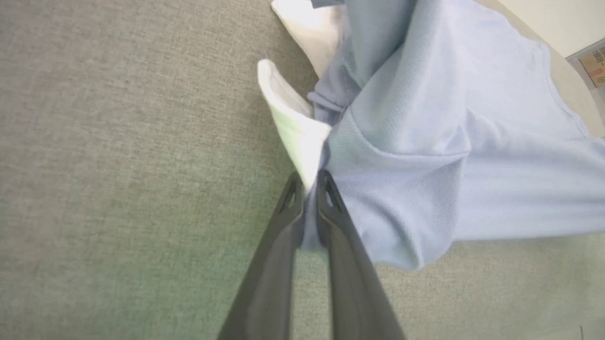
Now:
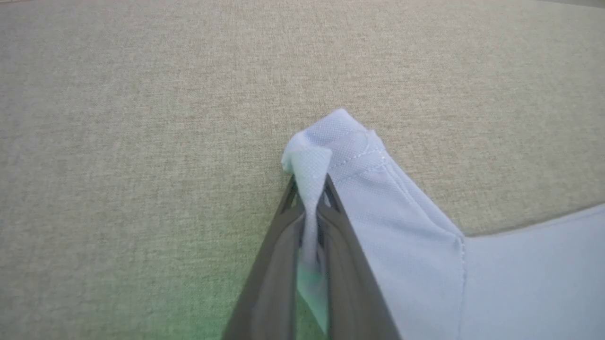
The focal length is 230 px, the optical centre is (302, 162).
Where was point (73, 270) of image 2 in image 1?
out of view
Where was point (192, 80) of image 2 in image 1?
out of view
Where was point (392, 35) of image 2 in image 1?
out of view
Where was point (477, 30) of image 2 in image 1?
out of view
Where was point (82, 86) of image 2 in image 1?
out of view
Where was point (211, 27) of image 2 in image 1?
out of view
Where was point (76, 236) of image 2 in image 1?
out of view
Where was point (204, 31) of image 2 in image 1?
out of view
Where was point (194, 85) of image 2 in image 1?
out of view
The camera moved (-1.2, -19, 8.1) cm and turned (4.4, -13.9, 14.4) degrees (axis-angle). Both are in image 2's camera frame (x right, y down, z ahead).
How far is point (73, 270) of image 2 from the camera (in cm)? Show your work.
Same point in image 1: out of view, so can't triangulate
Estimated depth: about 8.6 cm
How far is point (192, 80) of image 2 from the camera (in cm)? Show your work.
Same point in image 1: out of view, so can't triangulate
Estimated depth: about 12.5 cm
